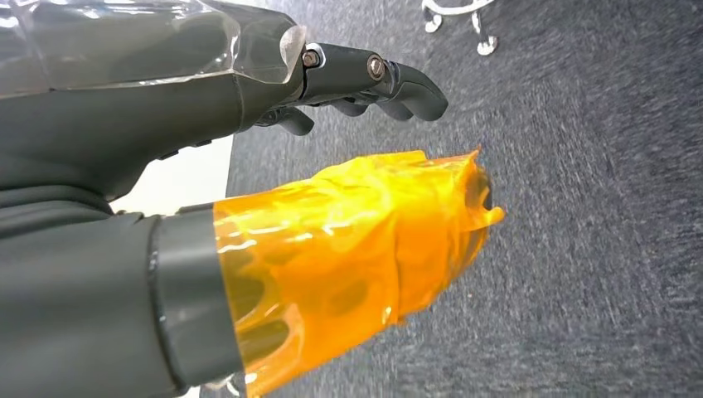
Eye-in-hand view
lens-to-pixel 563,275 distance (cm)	61.4
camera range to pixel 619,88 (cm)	63.9
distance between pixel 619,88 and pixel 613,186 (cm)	18.5
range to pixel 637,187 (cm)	58.2
